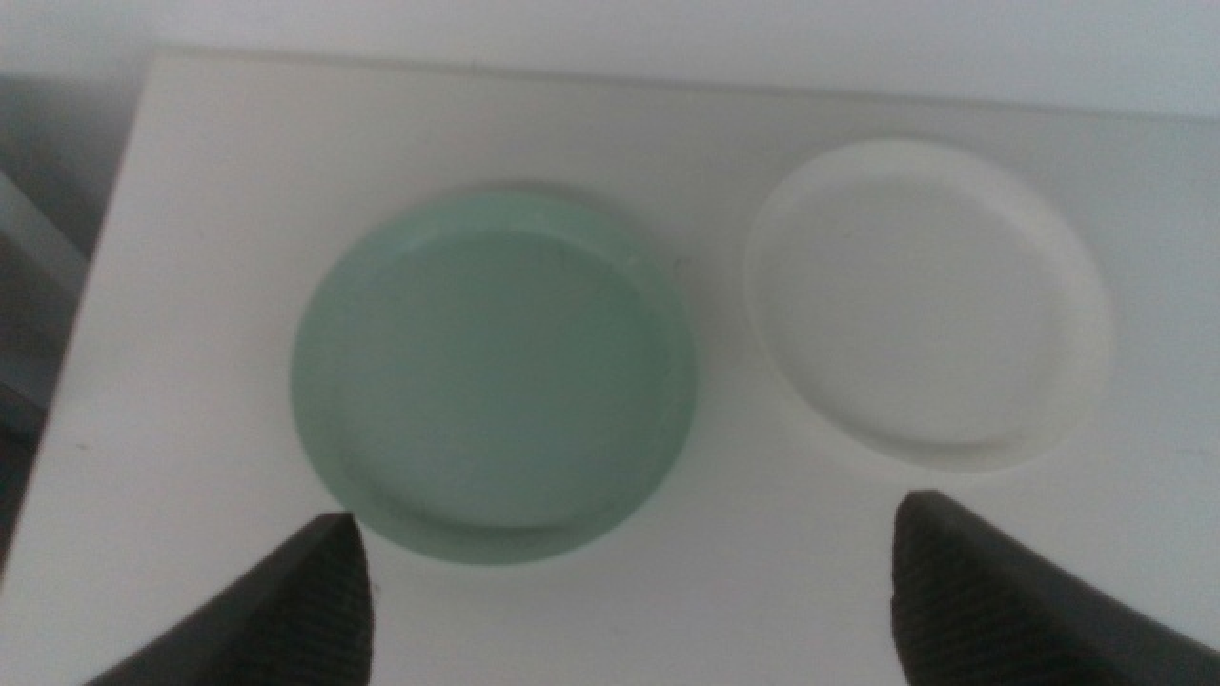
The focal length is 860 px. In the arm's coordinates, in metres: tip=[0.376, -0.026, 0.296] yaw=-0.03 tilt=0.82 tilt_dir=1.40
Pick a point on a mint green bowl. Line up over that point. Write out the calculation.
Mint green bowl: at (492, 372)
Where the gripper would land: below the image
Offset right in the image ≈ -0.022 m
Offset up in the image ≈ 0.148 m
Image right, in the arm's axes = (cos(yaw), sin(yaw)) = (cos(-0.03), sin(-0.03)) = (1.000, -0.030)
Image up, in the arm's axes = (-sin(yaw), cos(yaw)) = (0.030, 1.000)
Move = offset right × image right + offset up × image up = -0.022 × (1.000, -0.030) + 0.148 × (0.030, 1.000) = (-0.018, 0.149) m
Goal = tip + move = (0.376, -0.026) + (-0.018, 0.149) = (0.358, 0.123) m
Length of the move = √((-0.018)² + 0.149²) = 0.150 m
Lined up before the move (within 0.02 m)? 0.150 ≥ 0.02, so no
